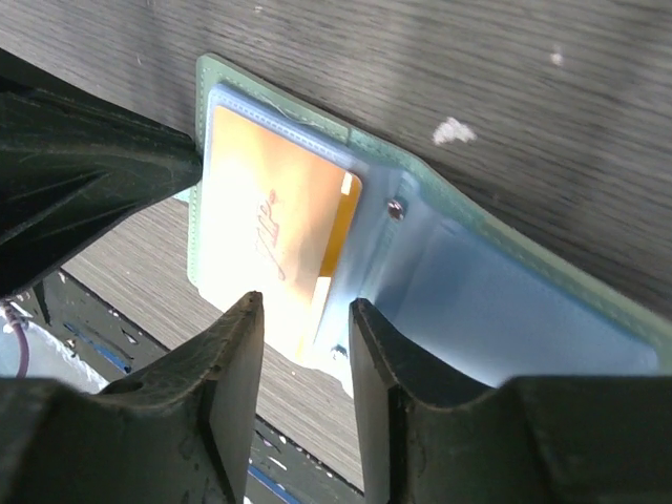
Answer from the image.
| distance camera to point <443, 22> | 10.2 centimeters |
| the holder at <518, 305> distance to camera | 11.9 centimeters |
| point <534, 356> distance from viewpoint | 12.1 centimeters |
| point <322, 440> observed depth | 22.6 centimeters |
| additional distance point <125, 328> beyond point <3, 259> | 16.5 centimeters |
| point <417, 284> camera distance | 13.3 centimeters |
| point <617, 215> depth estimate | 10.3 centimeters |
| true distance point <443, 22> to the holder at <518, 305> | 7.1 centimeters |
